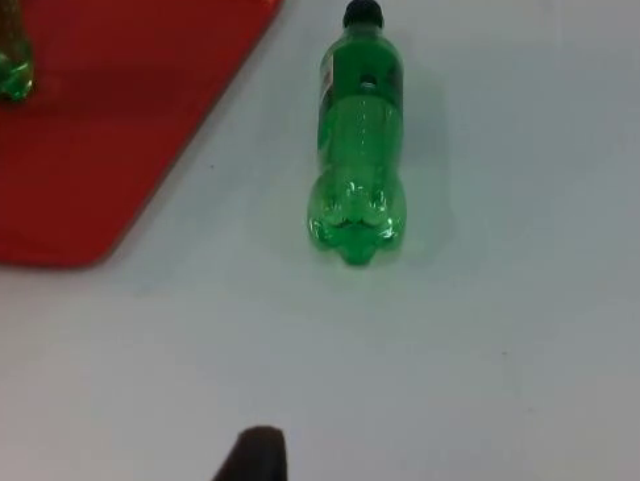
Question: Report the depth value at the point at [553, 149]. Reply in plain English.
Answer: The point at [553, 149] is at a depth of 22.3 inches.

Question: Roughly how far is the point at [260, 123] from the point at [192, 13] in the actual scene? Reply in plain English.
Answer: The point at [260, 123] and the point at [192, 13] sit about 6.2 inches from each other.

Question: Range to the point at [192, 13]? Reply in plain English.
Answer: The scene depth at the point at [192, 13] is 27.5 inches.

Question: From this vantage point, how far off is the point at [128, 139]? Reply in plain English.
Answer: The distance between the lens and the point at [128, 139] is 23.4 inches.

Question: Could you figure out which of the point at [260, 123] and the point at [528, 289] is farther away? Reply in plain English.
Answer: Between the point at [260, 123] and the point at [528, 289], the object deeper in the scene is the point at [260, 123].

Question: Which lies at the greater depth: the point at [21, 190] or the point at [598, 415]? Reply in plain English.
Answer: Checking the point at [21, 190] against the point at [598, 415], the farther from the camera turns out to be the point at [21, 190].

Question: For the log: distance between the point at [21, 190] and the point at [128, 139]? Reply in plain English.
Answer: The straight-line distance between the point at [21, 190] and the point at [128, 139] is 3.3 inches.

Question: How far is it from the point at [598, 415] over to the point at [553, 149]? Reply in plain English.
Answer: Going straight from the point at [598, 415] to the point at [553, 149] covers 8.3 inches.

